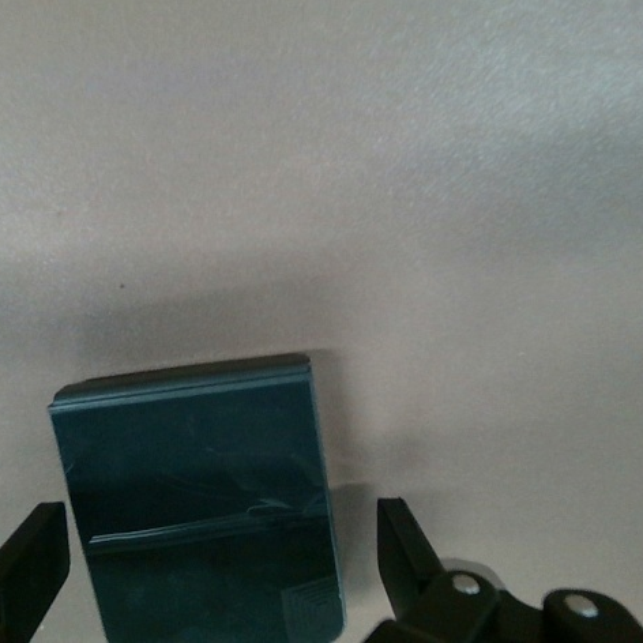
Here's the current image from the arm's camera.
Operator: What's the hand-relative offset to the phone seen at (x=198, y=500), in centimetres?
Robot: left 0.5 centimeters / up 1.4 centimeters / back 2.2 centimeters
